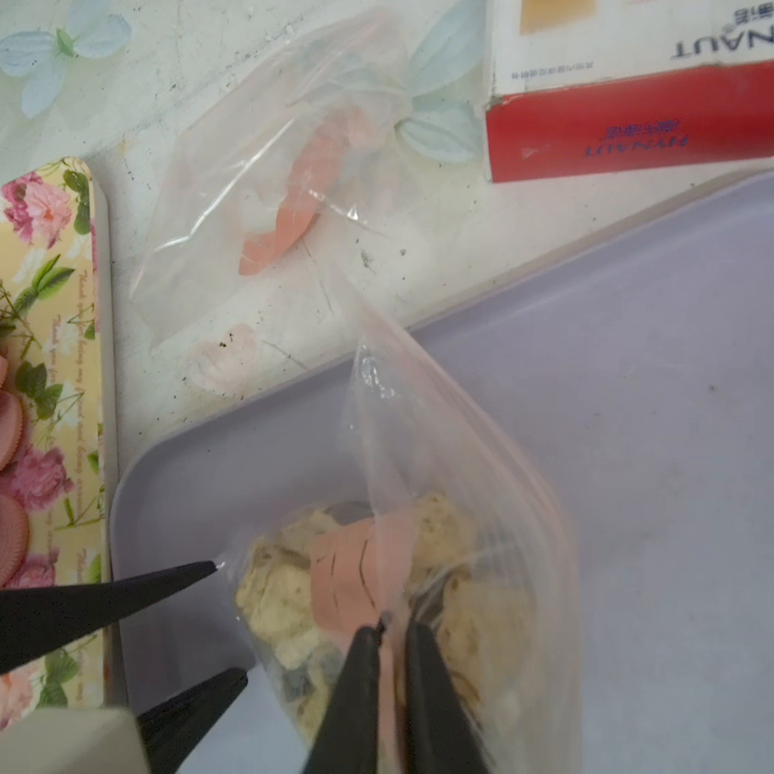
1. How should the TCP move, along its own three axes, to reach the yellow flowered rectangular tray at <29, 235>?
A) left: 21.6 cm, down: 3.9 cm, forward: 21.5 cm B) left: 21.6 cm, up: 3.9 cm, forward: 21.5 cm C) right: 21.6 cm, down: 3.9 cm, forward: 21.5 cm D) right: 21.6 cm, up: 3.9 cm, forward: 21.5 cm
B
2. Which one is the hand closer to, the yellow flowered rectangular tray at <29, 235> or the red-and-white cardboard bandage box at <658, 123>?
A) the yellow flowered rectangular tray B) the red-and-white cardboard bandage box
B
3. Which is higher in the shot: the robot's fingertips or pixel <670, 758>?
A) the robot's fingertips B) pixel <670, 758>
A
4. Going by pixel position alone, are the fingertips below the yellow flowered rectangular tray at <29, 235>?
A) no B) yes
B
